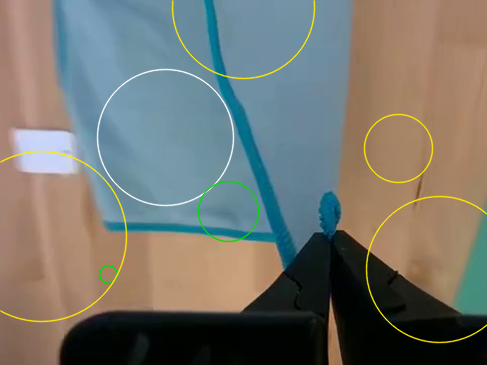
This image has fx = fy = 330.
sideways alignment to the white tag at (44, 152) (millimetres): 219 to the left
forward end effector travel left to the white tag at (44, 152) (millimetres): 166
